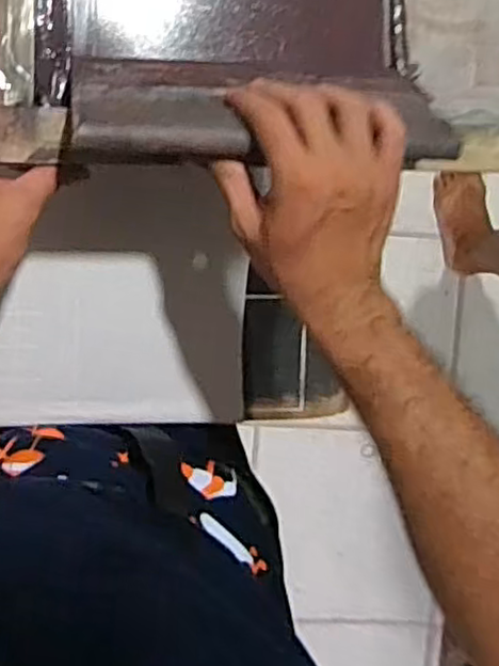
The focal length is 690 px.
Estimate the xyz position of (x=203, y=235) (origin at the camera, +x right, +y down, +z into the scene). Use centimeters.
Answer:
(-4.0, -8.5, 59.7)

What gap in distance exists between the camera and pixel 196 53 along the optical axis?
48.2 cm

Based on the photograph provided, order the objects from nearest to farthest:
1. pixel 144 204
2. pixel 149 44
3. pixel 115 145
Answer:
1. pixel 115 145
2. pixel 149 44
3. pixel 144 204

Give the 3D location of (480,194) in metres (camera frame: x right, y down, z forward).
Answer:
(0.450, -0.283, 1.435)

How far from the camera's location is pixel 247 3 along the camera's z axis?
1.604 ft

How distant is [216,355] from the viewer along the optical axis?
0.63 m

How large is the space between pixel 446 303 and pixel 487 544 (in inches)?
45.78

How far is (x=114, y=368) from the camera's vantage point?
611mm

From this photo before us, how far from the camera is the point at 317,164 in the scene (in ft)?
1.31

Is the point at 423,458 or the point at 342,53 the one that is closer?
the point at 423,458

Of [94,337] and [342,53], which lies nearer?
[342,53]

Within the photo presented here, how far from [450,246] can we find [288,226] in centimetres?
114.0

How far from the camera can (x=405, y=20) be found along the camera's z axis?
0.51 meters

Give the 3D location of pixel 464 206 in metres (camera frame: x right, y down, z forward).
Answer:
(0.421, -0.262, 1.446)

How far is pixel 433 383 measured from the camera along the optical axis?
16.78 inches

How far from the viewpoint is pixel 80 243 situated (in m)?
0.57

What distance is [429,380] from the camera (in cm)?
42.6

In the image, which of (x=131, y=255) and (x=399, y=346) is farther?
(x=131, y=255)

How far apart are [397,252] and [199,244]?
952mm

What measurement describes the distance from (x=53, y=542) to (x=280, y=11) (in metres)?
0.41

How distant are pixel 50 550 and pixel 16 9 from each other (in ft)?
1.16

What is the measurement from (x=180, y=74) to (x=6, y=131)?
4.92 inches

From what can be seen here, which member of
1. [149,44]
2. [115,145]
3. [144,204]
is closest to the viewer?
[115,145]
